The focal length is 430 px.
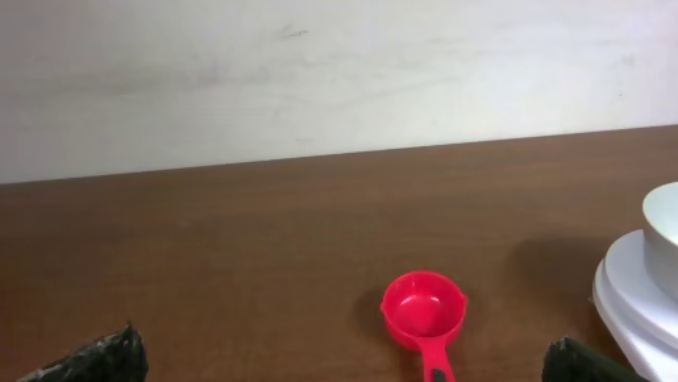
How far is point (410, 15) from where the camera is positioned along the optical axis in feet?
1.785

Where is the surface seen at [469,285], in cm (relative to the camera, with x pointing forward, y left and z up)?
(35.5, -11.0, -8.0)

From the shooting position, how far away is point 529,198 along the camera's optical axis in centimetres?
46.9

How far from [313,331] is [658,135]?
0.569 m

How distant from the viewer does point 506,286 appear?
34.9 cm

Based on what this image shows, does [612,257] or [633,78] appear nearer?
[612,257]

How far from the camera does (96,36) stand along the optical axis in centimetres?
55.2

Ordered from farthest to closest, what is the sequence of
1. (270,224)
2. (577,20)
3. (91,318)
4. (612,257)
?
(577,20), (270,224), (91,318), (612,257)

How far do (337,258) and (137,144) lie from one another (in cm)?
38.1

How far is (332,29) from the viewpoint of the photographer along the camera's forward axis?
0.551m

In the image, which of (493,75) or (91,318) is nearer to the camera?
(91,318)

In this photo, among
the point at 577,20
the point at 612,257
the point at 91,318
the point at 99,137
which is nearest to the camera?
the point at 612,257

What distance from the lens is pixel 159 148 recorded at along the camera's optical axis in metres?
0.622

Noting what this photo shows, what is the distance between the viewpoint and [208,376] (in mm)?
299

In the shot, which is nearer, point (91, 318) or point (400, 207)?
point (91, 318)

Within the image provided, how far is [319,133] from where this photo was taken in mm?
615

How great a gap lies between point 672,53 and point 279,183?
21.93 inches

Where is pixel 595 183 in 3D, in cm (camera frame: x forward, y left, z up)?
(48.2, -29.6, 0.8)

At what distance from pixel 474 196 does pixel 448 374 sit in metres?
0.257

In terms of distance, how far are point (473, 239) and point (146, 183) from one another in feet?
1.448

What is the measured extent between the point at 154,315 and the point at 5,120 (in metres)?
0.437

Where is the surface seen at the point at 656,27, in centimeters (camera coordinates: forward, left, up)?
(55.1, -41.8, 21.6)

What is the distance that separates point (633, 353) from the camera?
25.8cm
